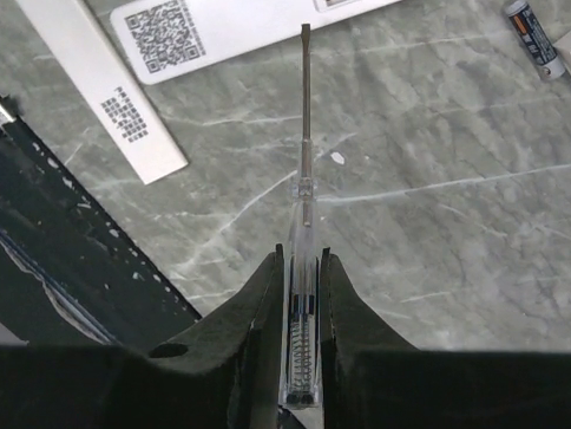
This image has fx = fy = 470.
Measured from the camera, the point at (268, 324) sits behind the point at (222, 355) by 0.024 m.
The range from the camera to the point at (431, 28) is 0.212 m.
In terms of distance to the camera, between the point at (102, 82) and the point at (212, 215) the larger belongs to the point at (212, 215).
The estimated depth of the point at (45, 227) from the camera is 0.286 m.
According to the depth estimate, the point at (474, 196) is 0.252 m from the camera.
